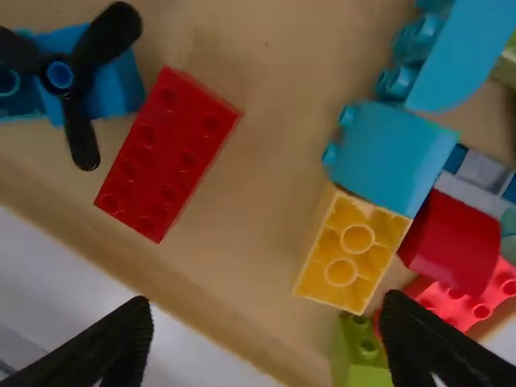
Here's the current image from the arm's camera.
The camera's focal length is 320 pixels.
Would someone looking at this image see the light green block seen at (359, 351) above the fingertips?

No.

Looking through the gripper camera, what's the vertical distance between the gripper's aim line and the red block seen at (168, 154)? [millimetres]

33 millimeters up.

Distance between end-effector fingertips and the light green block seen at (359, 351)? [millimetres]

79 millimeters.

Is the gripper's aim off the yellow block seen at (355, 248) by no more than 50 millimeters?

Yes.

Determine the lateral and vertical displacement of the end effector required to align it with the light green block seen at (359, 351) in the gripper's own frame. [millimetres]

44 millimeters right; 58 millimeters down.

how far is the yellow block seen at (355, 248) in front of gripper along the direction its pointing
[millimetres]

38 millimeters.

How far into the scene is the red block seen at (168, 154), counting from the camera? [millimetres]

123 millimeters.

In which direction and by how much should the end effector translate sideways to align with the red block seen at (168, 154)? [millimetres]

38 millimeters left.

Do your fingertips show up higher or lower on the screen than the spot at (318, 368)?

Higher.

